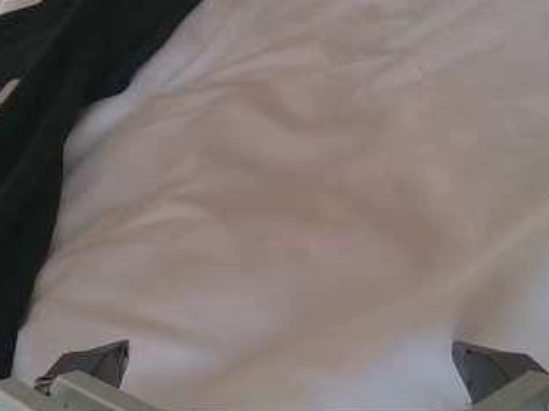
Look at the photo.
Would you say pixel [316, 364] or pixel [345, 86] is farther from the camera?
pixel [345, 86]

Would you say pixel [319, 239] or pixel [208, 187] is farther from the camera?
pixel [208, 187]

How far away from the viewer does pixel [128, 157] sit (m)? No need to be exact.
0.39

What's the camera's distance to pixel [506, 30] (m)? No need to be exact.
0.38

Taking depth into account, what's the distance between pixel [208, 187] and pixel [506, 30] (m)? No need to be exact.
0.19

